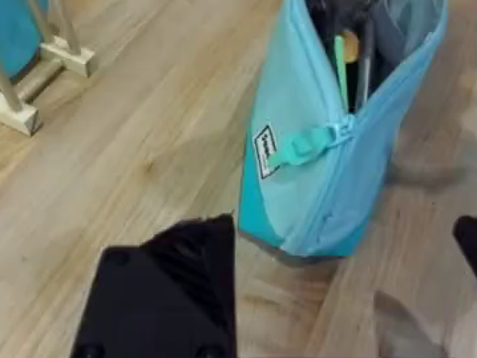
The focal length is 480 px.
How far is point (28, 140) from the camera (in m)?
0.349
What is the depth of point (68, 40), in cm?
36.1
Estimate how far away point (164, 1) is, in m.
0.435
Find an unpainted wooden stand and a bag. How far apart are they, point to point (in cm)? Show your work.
Unpainted wooden stand: pixel (3, 101), depth ≈ 34.5 cm
Bag: pixel (318, 147), depth ≈ 24.7 cm
Gap across the image ≈ 21.2 cm
Depth gap = 34.5 − 24.7 = 9.8 cm
Total distance = √(gap across the image² + depth gap²) = √(21.2² + 9.8²) = 23.4 cm
